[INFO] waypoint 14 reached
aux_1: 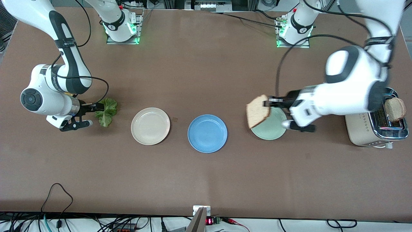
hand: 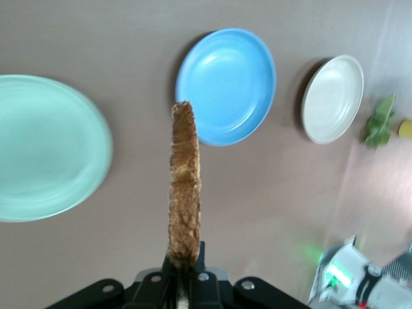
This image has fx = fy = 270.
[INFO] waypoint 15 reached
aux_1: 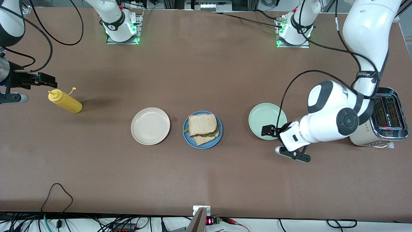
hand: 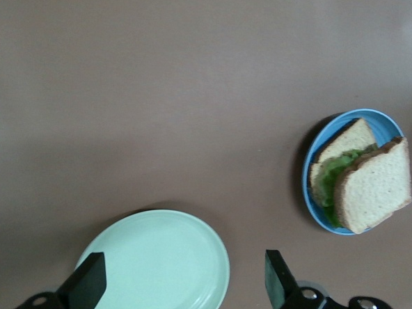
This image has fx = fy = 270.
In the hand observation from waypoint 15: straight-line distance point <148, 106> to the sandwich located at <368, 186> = 13.1 inches
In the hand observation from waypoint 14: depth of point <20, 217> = 14.7 inches
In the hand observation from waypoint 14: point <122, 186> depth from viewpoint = 17.9 inches
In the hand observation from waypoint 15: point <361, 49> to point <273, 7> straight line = 6.3 inches
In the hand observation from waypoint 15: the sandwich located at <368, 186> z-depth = 15.5 inches
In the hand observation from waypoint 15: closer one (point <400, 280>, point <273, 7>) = Point <273, 7>
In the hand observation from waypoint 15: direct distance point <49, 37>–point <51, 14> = 0.9 inches
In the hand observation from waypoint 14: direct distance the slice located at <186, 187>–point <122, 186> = 14.1 inches
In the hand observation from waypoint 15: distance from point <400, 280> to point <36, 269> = 24.0 inches
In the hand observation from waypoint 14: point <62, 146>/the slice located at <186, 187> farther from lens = Point <62, 146>
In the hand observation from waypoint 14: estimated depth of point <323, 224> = 32.8 inches
